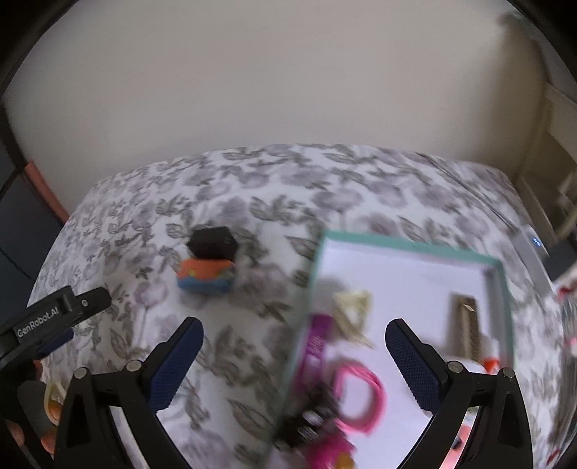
If x-coordinates increased from the right edge toward the left edge, would the block at (205, 277) have a higher x-coordinate than the gold patterned bar?
yes

Someone ordered these by distance from the lens, farthest first: the block at (205, 277), then the gold patterned bar. Is that wrong or correct?
correct

If each half of the frame held a separate inventory, which half's inventory, left or right, would be missing the gold patterned bar?
left

In a per-half count of items, which half's total, left or right, does the teal tray at (408, 242) add to?
right

Using a heat-style depth colormap where near is light and far is dark, would the block at (205, 277) or the gold patterned bar be the lighter patch? Answer the gold patterned bar or the block at (205, 277).
the gold patterned bar

If the picture were rotated 90 degrees to the right, would the block at (205, 277) sit below or above the purple strip?
above

